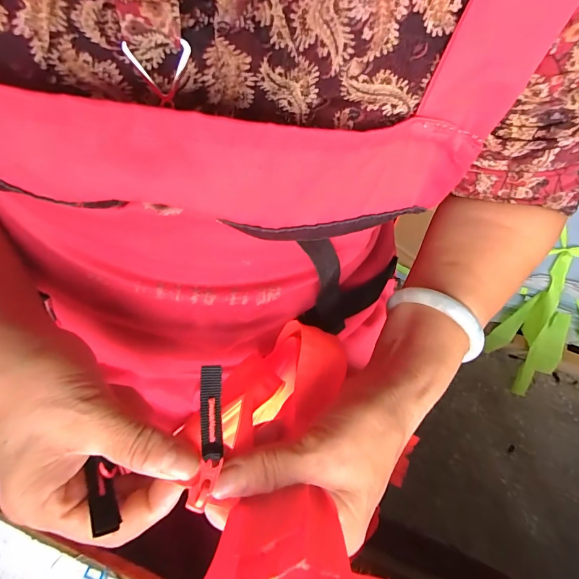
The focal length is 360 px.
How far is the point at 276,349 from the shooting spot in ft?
1.000

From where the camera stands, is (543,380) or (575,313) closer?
(575,313)

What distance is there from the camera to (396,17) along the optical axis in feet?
0.447

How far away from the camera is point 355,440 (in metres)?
0.179

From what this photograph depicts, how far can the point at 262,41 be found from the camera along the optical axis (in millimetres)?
142

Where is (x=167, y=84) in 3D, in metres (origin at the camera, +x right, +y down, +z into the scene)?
(-0.050, -0.083, 0.148)

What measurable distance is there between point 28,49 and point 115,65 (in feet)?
0.096

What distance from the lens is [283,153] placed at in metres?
0.142

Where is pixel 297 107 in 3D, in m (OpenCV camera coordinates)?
(0.003, -0.075, 0.151)

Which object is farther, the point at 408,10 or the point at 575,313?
the point at 575,313

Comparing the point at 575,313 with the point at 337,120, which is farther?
the point at 575,313

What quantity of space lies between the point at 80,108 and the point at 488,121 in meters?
0.157

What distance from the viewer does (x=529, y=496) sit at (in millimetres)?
910

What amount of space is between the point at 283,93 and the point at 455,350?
0.595 ft

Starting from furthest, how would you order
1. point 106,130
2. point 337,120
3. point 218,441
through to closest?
point 218,441 > point 337,120 > point 106,130

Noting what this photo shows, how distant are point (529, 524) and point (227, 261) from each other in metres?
1.067

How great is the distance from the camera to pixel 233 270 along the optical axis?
23.8 centimetres

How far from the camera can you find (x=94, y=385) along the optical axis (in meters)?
0.179

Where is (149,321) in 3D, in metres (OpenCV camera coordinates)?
(-0.096, 0.022, 0.250)

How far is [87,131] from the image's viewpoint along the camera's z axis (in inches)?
5.07

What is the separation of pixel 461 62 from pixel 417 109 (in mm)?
21

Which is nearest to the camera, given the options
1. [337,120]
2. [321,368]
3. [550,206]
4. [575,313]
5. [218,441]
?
[337,120]

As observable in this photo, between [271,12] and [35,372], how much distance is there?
0.185m
